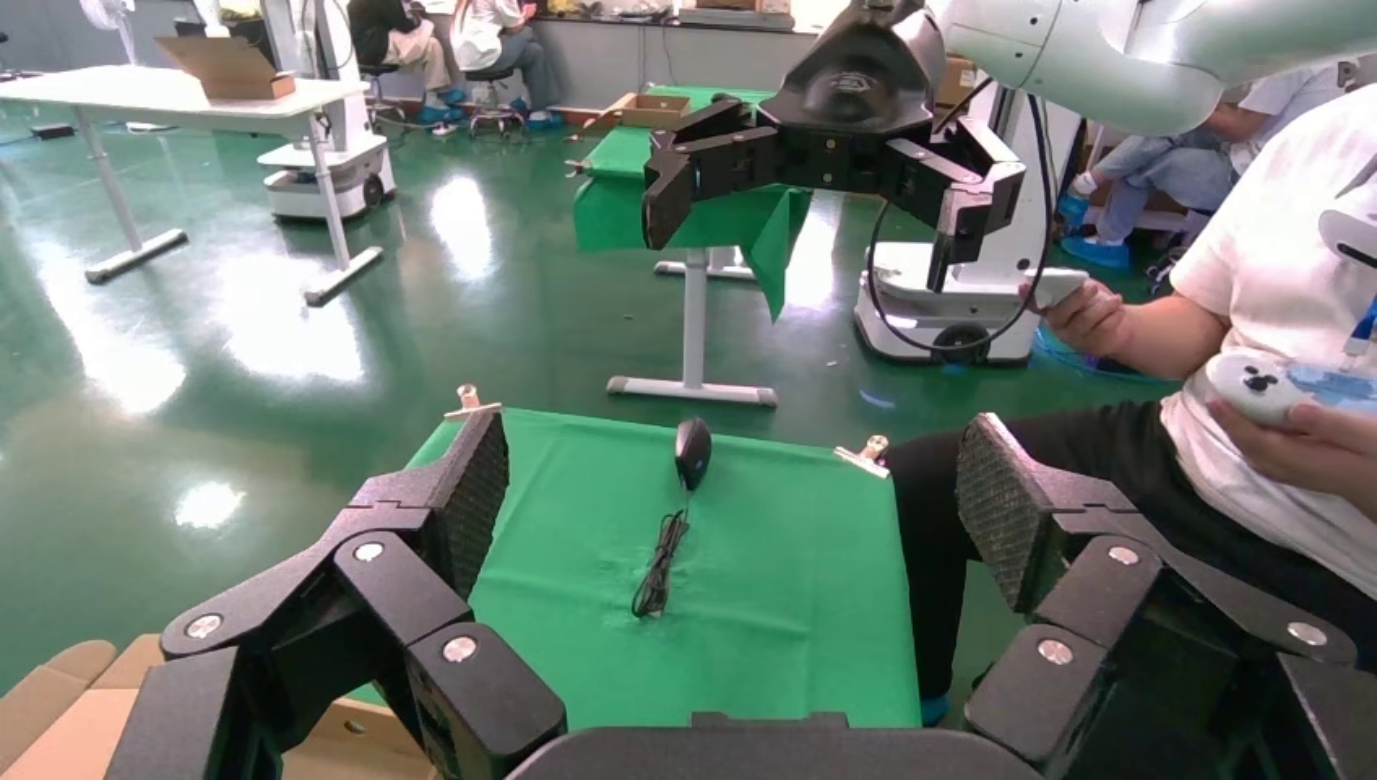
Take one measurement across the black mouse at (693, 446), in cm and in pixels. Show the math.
Physical size ≈ 8.6 cm
Edge pixels: (689, 489), (696, 418)
Size in pixels = √((696 − 689)² + (489 − 418)²) = 71 px
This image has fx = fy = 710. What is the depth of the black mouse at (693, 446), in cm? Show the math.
Distance from the camera = focal length × physical size ÷ size in pixels = 710 × 8.6 ÷ 71 = 86.0 cm
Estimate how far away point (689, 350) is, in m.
2.005
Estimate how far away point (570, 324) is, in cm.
257.6
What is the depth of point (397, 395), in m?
2.162
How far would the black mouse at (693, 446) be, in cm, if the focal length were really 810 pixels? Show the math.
Distance from the camera = focal length × physical size ÷ size in pixels = 810 × 8.6 ÷ 71 = 98.1 cm
